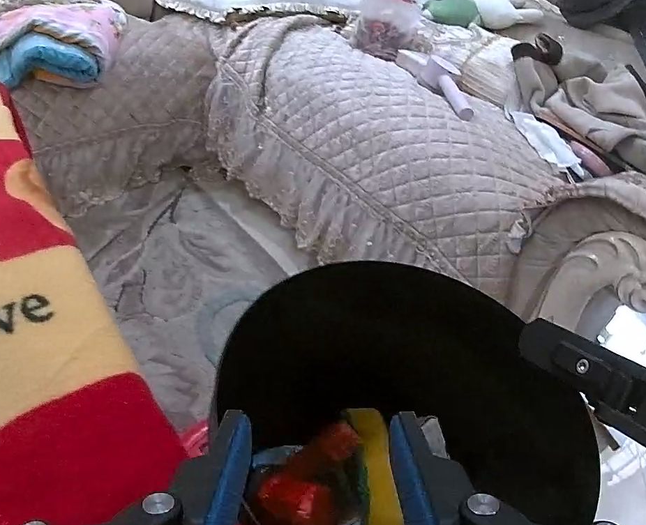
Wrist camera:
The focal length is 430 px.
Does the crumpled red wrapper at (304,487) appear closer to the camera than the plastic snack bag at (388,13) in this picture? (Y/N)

Y.

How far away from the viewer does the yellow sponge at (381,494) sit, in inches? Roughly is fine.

10 inches.

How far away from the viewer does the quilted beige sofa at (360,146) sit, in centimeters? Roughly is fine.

76 centimeters.

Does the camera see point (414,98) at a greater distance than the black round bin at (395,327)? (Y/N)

Y.

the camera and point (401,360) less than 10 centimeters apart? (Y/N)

N.

